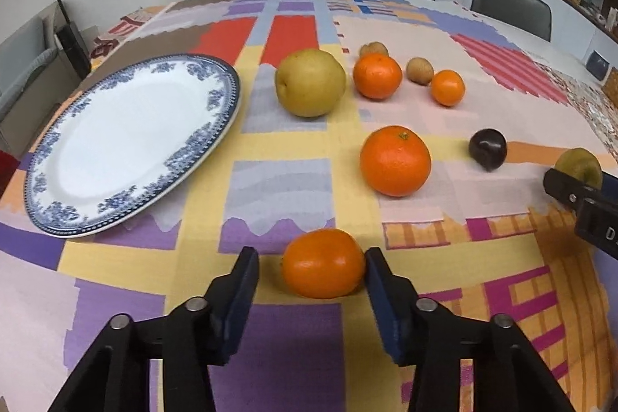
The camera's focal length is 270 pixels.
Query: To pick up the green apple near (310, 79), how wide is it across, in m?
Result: roughly 0.047 m
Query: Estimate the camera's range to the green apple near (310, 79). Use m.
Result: Roughly 0.160 m.
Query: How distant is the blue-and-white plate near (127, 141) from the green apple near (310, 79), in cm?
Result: Just about 14.5 cm.
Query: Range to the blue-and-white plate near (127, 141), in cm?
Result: 17.2 cm.
